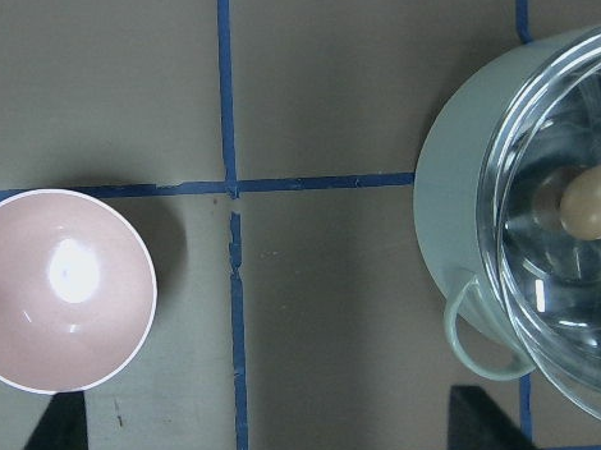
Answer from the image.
Getting the TCP in line with the lid at (550, 189) takes 0.228 m right and 0.030 m up.
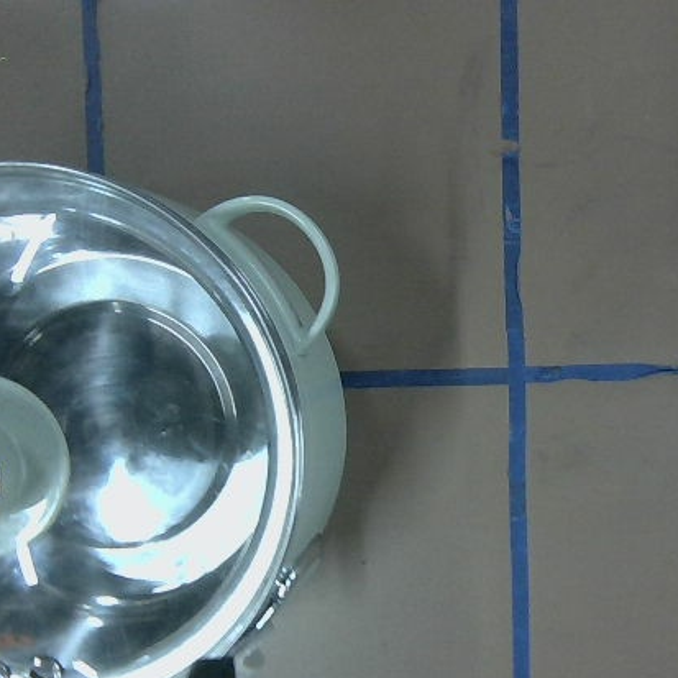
Getting the TCP in line with the lid at (51, 279) takes 0.195 m left and 0.095 m up.
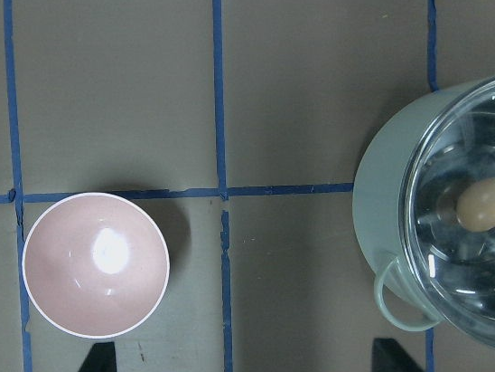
Getting the TCP in line with the lid at (447, 203) takes 0.225 m right and 0.028 m up.
